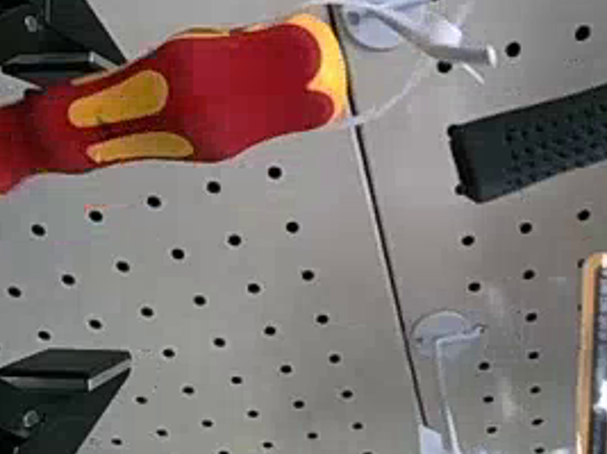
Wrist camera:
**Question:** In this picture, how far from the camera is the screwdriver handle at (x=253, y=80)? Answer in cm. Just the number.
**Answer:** 11.3

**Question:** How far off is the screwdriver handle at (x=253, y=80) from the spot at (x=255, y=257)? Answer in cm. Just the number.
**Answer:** 14.4

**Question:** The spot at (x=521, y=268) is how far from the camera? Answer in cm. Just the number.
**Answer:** 24.7

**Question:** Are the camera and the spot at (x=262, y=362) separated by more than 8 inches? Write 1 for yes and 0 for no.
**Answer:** 1

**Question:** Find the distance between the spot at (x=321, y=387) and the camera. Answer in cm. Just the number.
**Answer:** 29.0

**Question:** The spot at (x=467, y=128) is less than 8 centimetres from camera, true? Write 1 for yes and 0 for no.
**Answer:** 0

